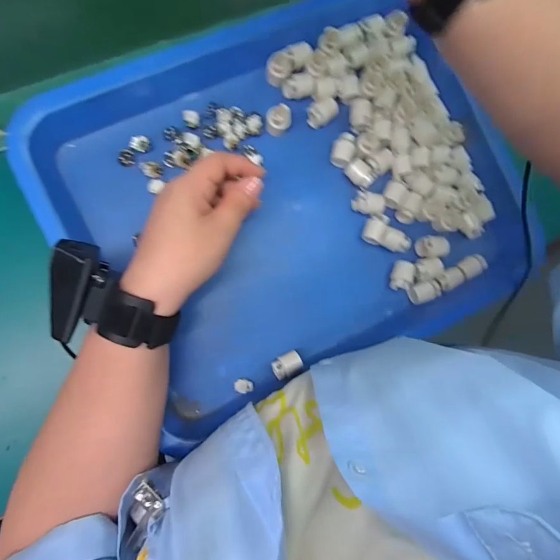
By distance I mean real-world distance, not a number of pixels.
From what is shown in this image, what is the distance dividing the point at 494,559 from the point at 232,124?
36.0 cm

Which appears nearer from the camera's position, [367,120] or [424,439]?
[424,439]

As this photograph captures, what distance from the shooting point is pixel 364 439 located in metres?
0.209

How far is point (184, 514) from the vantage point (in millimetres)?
208

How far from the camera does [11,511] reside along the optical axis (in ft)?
0.816

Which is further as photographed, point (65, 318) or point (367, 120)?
point (367, 120)

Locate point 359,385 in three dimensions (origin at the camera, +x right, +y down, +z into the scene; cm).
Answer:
(5.3, 7.1, 24.1)

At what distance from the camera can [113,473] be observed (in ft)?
0.806

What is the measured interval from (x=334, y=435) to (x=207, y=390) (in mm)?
161

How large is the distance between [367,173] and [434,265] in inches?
4.59

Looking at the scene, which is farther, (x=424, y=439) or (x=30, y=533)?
(x=30, y=533)

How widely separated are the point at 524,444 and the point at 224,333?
9.58 inches

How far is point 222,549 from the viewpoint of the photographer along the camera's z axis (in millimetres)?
181

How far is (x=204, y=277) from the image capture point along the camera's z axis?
0.252 meters

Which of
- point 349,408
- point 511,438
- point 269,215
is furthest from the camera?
point 269,215

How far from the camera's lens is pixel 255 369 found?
0.348 metres

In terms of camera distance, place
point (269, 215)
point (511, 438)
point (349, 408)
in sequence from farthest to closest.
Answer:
point (269, 215)
point (349, 408)
point (511, 438)

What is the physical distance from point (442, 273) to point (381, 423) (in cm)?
21.5

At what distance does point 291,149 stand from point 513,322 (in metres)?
0.296

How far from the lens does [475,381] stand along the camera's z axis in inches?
8.24

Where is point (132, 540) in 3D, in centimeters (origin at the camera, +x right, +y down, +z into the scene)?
(-10.3, 18.0, 23.6)

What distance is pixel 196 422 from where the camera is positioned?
0.323 meters

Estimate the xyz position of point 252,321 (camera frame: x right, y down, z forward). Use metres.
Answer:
(-0.028, 0.042, 0.355)
